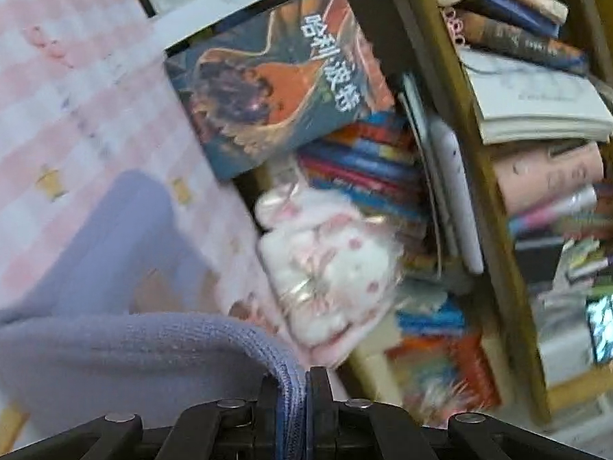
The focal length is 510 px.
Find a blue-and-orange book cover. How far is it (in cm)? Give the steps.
Position in the image: (278, 78)
Endpoints: (191, 120), (368, 42)
Apparent span = sqrt((368 - 191)^2 + (120 - 42)^2) = 193 px
Actual span ≈ 23.0 cm
Depth = focal length * actual span / apparent span = 510 * 23.0 / 193 = 60.8 cm
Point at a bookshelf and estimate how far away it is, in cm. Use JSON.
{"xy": [497, 221], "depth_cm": 67.8}
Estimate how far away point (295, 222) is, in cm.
64.5
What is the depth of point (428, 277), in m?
0.821
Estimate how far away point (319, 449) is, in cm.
9.7
